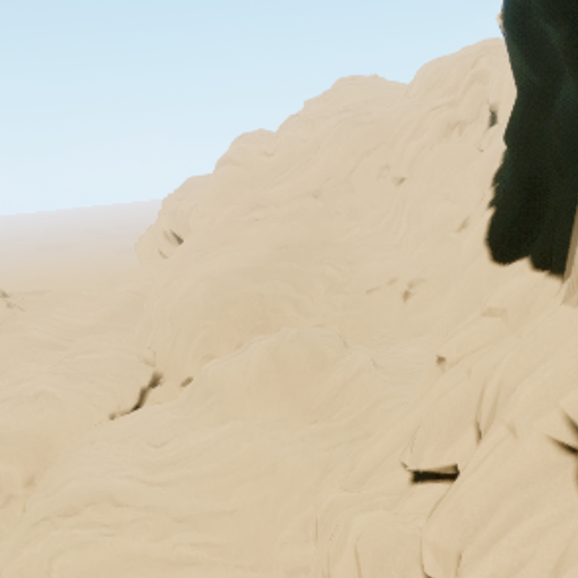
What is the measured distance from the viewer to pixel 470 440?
9.44m

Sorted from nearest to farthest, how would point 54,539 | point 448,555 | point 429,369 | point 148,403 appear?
point 448,555 < point 429,369 < point 54,539 < point 148,403

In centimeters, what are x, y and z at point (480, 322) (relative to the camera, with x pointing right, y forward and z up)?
(368, 1212, -70)

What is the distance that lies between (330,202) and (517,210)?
27.8 meters

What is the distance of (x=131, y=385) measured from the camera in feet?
113

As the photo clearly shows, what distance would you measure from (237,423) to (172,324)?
434 inches

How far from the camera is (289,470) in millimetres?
25371

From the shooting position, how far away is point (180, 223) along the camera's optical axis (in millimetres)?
51011

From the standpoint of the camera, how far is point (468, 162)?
36.3 m

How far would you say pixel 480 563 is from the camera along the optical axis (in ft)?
20.3

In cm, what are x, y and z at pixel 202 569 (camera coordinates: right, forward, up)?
(-350, 2449, -1138)

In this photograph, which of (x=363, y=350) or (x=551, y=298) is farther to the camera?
(x=363, y=350)

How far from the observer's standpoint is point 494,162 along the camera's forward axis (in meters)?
16.5

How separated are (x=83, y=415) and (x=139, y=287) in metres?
16.5

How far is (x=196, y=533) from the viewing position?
25.3 metres

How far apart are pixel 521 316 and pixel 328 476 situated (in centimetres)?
1461

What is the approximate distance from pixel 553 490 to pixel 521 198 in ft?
27.1

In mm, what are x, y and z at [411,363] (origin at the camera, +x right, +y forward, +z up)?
(5742, 29384, -3648)

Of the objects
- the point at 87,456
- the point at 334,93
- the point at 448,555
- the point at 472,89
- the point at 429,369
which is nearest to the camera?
the point at 448,555

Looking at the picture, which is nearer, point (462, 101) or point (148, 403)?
point (148, 403)

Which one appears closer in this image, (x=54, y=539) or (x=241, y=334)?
(x=54, y=539)

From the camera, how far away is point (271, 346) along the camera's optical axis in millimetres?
29430

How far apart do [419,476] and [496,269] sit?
472cm
